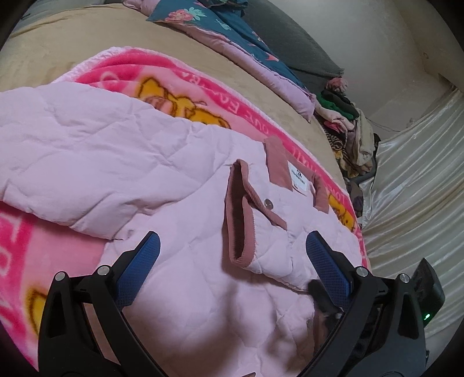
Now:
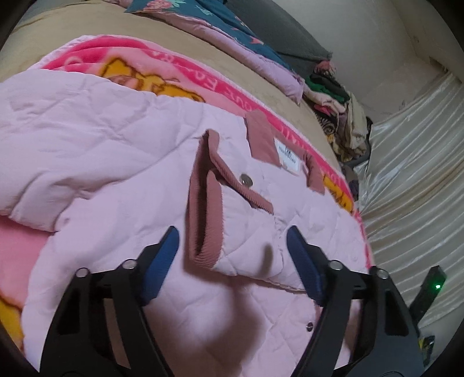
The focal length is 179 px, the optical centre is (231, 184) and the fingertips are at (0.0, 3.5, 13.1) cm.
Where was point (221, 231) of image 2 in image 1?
[254, 242]
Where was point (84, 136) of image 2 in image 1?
[140, 160]
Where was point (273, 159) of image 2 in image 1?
[287, 182]
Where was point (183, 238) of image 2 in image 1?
[221, 246]
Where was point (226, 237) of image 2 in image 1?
[257, 246]
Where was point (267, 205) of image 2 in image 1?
[282, 223]
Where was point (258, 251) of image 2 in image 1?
[276, 257]
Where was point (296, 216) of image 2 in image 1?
[303, 232]
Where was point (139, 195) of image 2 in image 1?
[190, 213]
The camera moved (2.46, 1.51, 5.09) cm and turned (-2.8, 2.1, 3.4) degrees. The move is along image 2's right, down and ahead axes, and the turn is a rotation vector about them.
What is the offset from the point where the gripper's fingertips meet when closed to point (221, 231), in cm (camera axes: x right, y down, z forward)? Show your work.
Same point in image 1: (254, 242)
Lens distortion: small
Without the rotation = (254, 242) rotated by (2.8, -2.1, -3.4) degrees = (250, 231)
Parallax in x = 250 − 221 = 29 px
Pixels from centre = 250 − 231 = 19 px
Depth = (focal length × move right − pixels from centre × move ahead) / parallax = (179 × 2.46 − 19 × 5.09) / 29 = (440.34 − 96.71) / 29 = 343.63 / 29 = 11.8 cm
Right of the camera = (x − centre x) × depth / focal length = (221 − 231) × 11.8 / 179 = -0.7 cm
Down from the camera = (y − centre y) × depth / focal length = (231 − 184) × 11.8 / 179 = 3.1 cm
Offset = (right, down, depth) − fingertips = (-0.7, 3.1, 11.8) − (0.0, 3.5, 13.1) = (-0.7, -0.4, -1.3) cm
Would the fingertips close on that exact spot? yes
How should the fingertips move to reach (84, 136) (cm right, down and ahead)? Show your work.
Same point in image 1: (140, 160)
Lens distortion: too large to triangulate
Depth by eye ≈ 11.1 cm
Right of the camera ≈ -12.6 cm
Down from the camera ≈ -4.2 cm
Offset = (right, down, depth) − fingertips = (-12.6, -4.2, 11.1) − (0.0, 3.5, 13.1) = (-12.6, -7.7, -2.0) cm
Would the fingertips close on that exact spot? no
